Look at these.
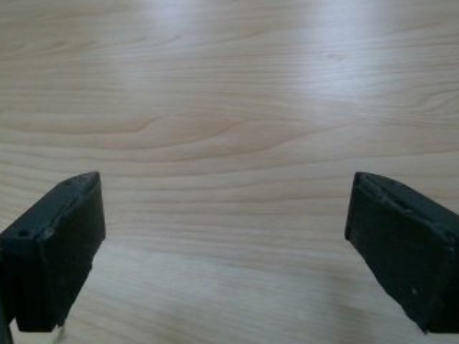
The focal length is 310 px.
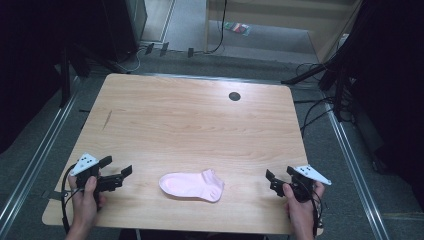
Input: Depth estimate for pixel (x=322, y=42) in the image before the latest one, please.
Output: 21.6 centimetres
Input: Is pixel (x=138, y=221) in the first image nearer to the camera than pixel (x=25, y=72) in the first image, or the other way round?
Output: pixel (x=138, y=221) in the first image
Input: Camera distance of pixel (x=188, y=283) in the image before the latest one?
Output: 12.6 centimetres
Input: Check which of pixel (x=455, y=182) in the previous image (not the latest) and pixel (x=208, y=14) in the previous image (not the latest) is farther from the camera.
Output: pixel (x=208, y=14) in the previous image (not the latest)
